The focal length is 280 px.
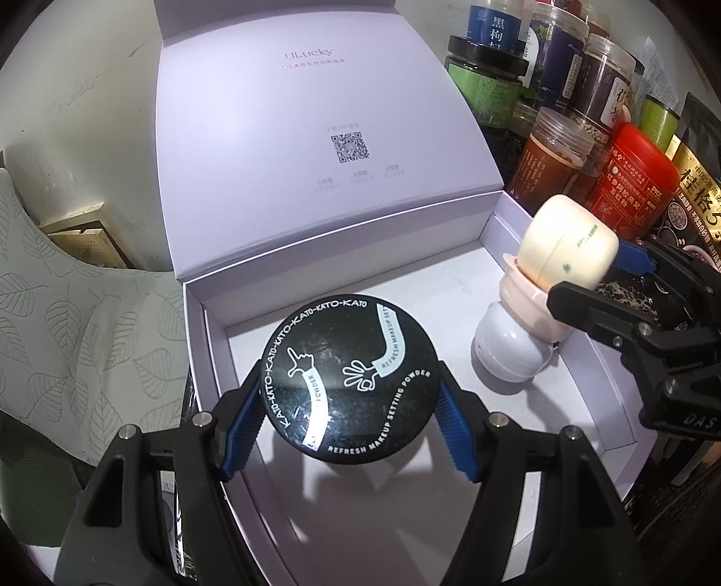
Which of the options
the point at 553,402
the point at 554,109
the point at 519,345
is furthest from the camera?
the point at 554,109

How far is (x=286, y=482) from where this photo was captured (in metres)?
0.124

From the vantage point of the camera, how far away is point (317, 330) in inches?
4.06

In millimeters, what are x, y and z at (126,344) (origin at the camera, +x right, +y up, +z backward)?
(-482, -119, -439)

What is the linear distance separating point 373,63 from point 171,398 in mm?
561

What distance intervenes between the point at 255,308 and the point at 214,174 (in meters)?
0.086

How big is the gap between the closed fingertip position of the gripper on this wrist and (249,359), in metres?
0.073

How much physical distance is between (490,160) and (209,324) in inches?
8.75

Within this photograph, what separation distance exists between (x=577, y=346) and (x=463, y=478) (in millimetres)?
121

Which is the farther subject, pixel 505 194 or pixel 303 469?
pixel 505 194

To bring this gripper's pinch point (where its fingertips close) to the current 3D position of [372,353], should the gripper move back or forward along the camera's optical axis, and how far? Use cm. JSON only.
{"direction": "back", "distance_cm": 3.2}

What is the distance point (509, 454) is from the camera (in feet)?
0.187

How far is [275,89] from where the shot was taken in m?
0.139

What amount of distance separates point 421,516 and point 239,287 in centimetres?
16.9

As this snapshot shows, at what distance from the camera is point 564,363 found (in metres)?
0.161

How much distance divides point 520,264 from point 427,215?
6.6 cm

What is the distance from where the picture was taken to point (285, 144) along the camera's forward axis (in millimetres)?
139

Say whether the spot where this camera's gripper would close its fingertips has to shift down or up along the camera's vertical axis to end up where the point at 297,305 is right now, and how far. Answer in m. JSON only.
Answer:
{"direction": "up", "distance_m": 0.024}

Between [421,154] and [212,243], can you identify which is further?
[421,154]

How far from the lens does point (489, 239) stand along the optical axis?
20.9 centimetres

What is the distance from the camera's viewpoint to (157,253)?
556 millimetres

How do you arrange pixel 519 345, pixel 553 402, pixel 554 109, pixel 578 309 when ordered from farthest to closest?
pixel 554 109 → pixel 553 402 → pixel 519 345 → pixel 578 309

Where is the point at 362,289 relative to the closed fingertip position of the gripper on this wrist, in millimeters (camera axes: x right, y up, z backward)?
(7, 35, -62)

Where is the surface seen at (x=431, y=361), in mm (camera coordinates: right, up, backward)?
(30, -27, -98)

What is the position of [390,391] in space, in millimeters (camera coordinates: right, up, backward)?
(13, -36, -91)

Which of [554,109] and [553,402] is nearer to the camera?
[553,402]

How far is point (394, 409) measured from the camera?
8.8cm
